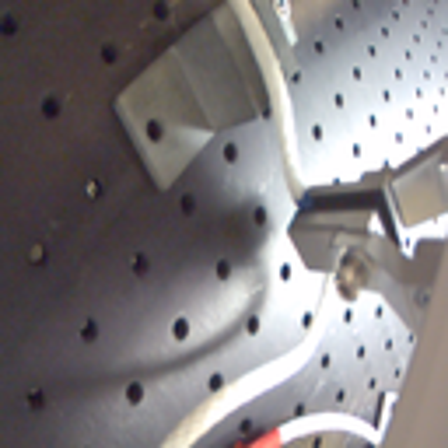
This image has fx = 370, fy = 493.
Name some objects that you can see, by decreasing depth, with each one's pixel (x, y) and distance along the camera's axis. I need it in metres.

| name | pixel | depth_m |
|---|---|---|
| gray metal bracket | [208, 82] | 0.124 |
| metal bolt | [36, 253] | 0.115 |
| white cable | [260, 43] | 0.109 |

